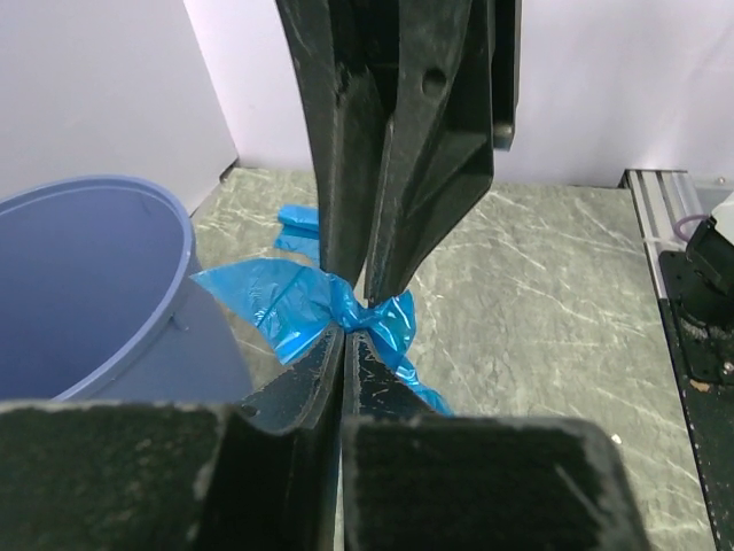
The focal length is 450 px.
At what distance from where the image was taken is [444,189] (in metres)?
0.174

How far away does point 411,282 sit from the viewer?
63.9cm

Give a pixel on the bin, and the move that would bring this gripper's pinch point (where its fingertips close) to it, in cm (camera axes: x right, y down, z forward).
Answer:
(114, 287), offset (-25.9, -0.8, 32.1)

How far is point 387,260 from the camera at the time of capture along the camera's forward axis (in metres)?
0.149

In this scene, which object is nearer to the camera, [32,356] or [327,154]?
[327,154]

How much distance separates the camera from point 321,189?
15.4 centimetres

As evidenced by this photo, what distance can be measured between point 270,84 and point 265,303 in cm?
70.8

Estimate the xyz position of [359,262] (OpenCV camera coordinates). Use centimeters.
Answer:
(-0.2, -0.6, 17.0)

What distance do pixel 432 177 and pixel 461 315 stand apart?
0.457 metres

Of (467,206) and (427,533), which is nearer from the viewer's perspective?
(427,533)

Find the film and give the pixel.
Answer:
[282, 301]

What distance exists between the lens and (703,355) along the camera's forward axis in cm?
51.4

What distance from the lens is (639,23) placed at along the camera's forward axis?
0.589m

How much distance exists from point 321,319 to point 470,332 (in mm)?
454

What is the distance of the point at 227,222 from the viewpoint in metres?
0.767

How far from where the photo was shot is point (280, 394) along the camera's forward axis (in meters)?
0.086

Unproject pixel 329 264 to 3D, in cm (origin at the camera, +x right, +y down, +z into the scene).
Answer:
(-1.2, -0.5, 15.7)

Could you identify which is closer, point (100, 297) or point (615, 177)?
point (100, 297)

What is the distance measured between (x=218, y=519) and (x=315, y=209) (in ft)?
2.326
